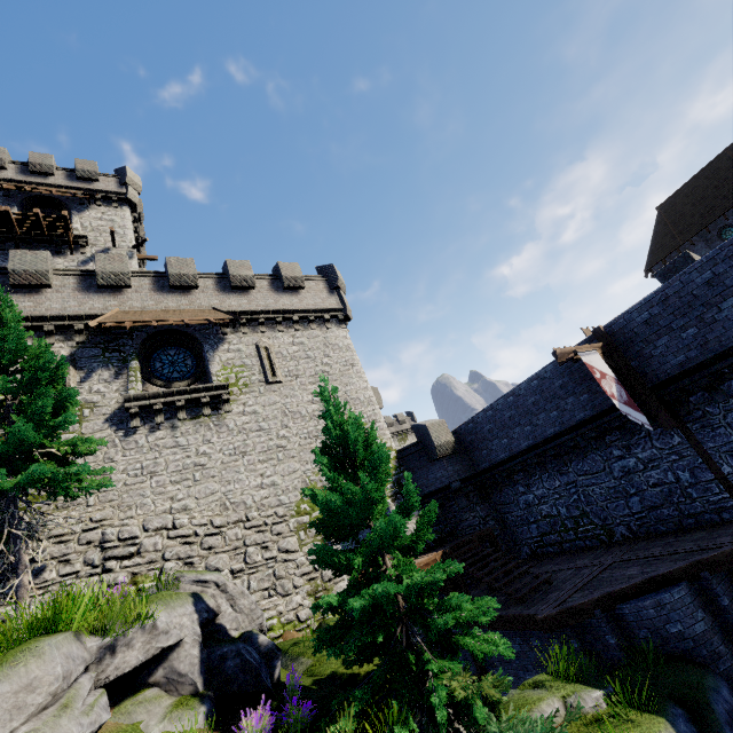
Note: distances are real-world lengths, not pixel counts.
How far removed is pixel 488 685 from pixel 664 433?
10524 millimetres

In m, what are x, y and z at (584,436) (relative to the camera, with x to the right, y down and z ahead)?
(8.80, 2.84, 14.78)

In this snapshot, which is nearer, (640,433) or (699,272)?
(699,272)

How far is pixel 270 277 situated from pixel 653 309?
1837cm

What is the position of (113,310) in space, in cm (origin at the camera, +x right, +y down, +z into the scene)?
(-1153, -254, 1673)

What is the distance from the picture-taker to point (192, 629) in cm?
809

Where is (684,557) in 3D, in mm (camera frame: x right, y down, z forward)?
(8699, 5219, 10031)

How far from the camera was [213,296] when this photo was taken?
1961cm

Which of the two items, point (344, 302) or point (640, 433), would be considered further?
point (344, 302)

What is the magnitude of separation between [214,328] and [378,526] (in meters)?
15.2

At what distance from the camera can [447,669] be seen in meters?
7.00

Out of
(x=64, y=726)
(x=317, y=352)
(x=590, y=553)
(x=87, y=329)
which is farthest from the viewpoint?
(x=317, y=352)

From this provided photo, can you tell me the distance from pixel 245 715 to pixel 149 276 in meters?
18.3

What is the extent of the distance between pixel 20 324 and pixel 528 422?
64.3 ft

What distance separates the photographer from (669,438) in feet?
40.6

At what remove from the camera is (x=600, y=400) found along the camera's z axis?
13641 mm

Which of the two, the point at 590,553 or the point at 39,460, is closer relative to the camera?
the point at 39,460

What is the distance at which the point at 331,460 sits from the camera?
9.54m

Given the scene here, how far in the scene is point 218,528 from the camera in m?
14.0

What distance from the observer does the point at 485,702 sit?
681 centimetres

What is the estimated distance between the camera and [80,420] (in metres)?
14.4

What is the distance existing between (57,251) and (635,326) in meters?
31.6

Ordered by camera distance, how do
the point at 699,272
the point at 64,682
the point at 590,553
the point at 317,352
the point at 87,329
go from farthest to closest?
the point at 317,352 > the point at 87,329 > the point at 590,553 > the point at 699,272 > the point at 64,682
